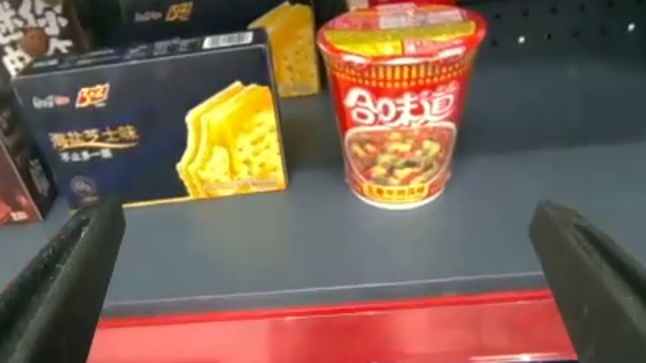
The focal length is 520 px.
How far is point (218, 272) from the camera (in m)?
0.305
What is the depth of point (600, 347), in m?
0.095
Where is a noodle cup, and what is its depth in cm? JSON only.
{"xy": [398, 48], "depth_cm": 27.0}
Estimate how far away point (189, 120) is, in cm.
32.5
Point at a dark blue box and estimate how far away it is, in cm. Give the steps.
Position in the image: (152, 115)
Opposite edges: (34, 137), (277, 108)
Apparent size = sqrt((277 - 34)**2 + (137 - 108)**2) = 245 px
Actual size ~ 15.5 cm
Depth = focal length * actual size / apparent size = 520 * 15.5 / 245 = 32.9 cm
